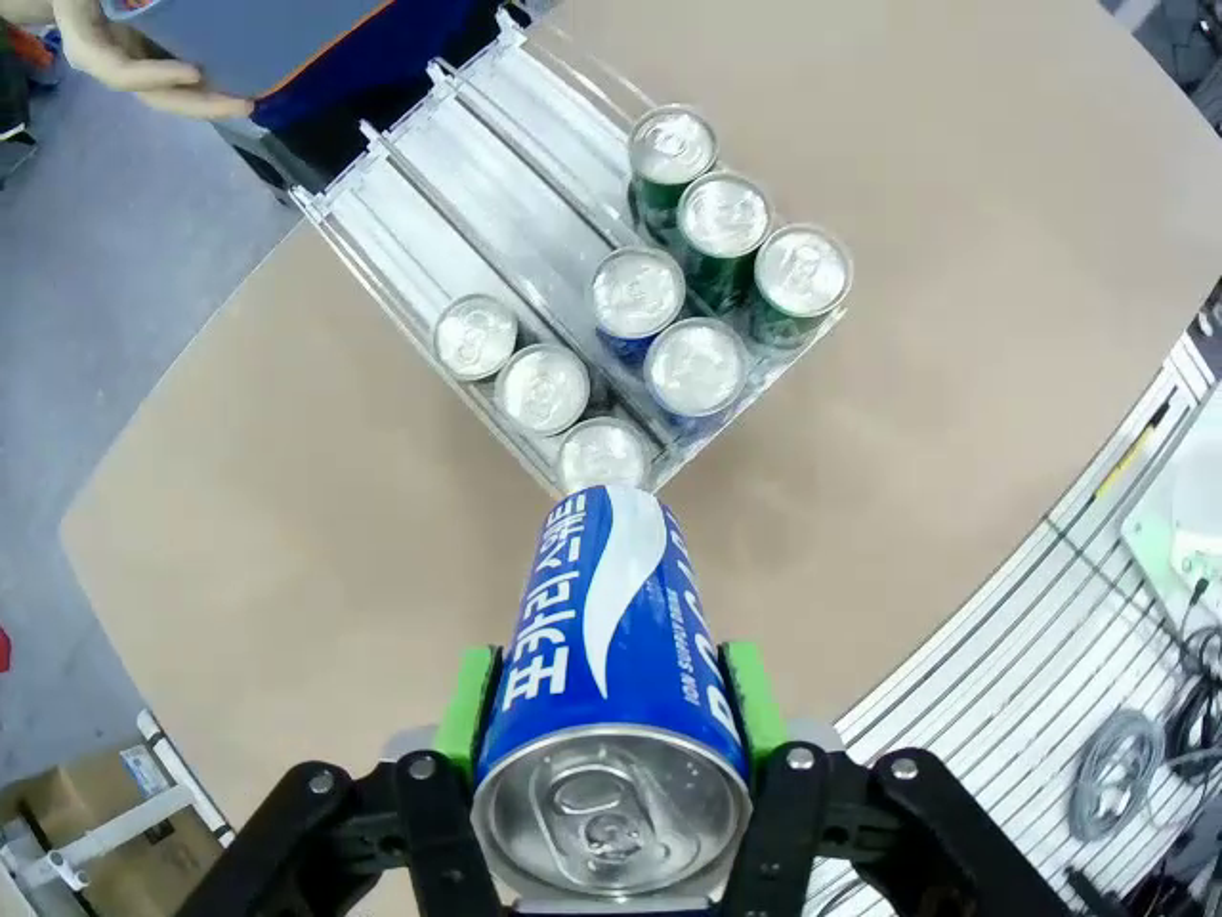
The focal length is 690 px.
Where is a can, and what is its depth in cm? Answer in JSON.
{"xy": [613, 759], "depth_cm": 10.1}
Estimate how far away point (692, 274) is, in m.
0.40
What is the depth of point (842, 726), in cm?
60.1
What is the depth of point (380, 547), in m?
0.52
